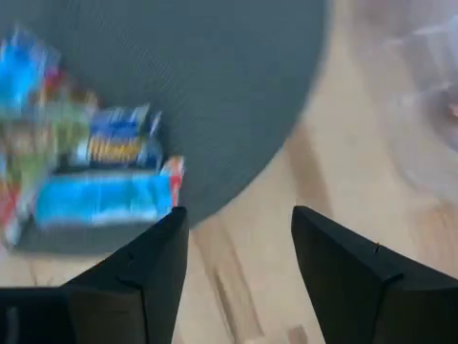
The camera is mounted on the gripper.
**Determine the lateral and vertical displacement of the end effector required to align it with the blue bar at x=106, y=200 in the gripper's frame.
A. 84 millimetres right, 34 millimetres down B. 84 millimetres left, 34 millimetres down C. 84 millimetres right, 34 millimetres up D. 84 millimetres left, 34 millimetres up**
B

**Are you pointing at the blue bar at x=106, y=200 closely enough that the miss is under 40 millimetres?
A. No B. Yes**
A

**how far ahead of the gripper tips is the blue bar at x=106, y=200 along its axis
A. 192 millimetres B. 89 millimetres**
B

